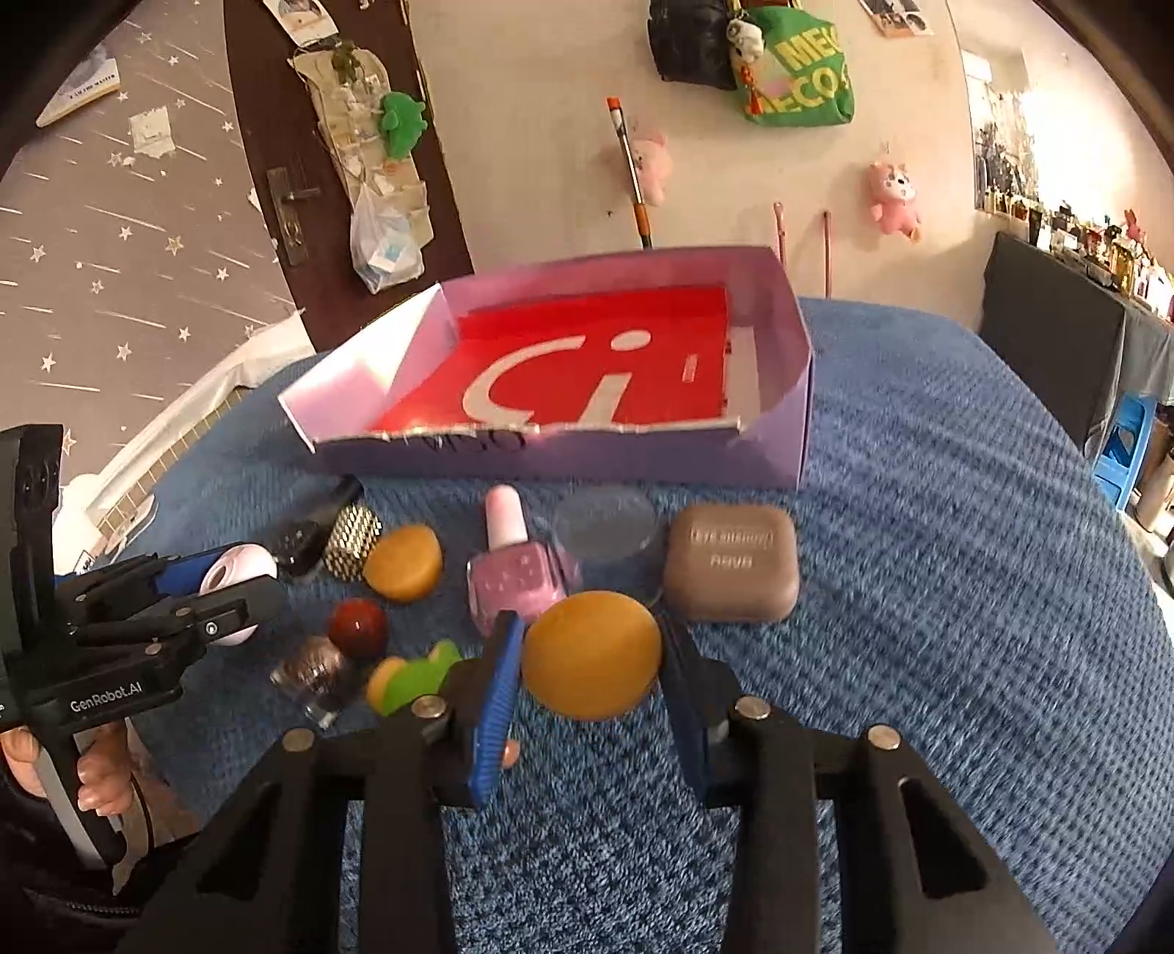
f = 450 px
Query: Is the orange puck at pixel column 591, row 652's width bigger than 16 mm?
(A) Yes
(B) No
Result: (A) Yes
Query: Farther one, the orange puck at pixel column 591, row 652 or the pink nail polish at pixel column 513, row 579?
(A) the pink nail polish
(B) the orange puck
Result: (A) the pink nail polish
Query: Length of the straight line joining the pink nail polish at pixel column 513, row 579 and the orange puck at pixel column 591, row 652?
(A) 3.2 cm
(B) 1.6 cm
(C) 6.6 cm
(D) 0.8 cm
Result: (C) 6.6 cm
